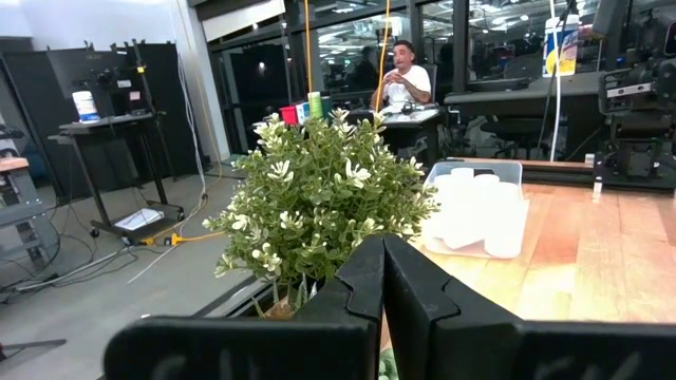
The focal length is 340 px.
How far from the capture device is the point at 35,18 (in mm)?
3347

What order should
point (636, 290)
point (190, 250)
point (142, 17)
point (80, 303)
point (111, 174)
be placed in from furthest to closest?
1. point (142, 17)
2. point (111, 174)
3. point (190, 250)
4. point (80, 303)
5. point (636, 290)

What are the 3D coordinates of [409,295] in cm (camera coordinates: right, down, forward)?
(1.4, 2.1, 7.1)

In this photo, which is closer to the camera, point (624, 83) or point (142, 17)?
point (624, 83)

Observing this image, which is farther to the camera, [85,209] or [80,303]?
[85,209]

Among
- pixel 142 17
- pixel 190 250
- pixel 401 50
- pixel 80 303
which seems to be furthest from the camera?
pixel 142 17

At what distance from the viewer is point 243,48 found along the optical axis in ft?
14.136

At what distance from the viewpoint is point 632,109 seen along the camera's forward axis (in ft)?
1.584

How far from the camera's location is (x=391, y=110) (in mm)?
2511

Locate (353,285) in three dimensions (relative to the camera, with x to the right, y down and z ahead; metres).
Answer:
(0.003, 0.019, 0.071)

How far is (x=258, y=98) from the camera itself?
442.8 cm

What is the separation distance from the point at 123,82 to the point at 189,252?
166.6 centimetres

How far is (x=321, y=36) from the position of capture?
3.791 m

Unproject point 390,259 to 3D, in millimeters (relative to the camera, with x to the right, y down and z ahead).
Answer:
(13, 17, 87)

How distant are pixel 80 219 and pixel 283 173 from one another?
419.5cm

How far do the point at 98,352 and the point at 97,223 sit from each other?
5.994ft

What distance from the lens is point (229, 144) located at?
489.8 cm

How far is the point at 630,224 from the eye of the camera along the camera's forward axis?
0.488 m

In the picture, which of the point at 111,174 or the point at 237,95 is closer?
the point at 111,174

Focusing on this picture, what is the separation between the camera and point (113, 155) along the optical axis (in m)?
3.636

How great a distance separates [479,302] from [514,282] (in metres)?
0.384

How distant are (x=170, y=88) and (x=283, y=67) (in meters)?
1.319

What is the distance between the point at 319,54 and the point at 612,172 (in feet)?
11.992
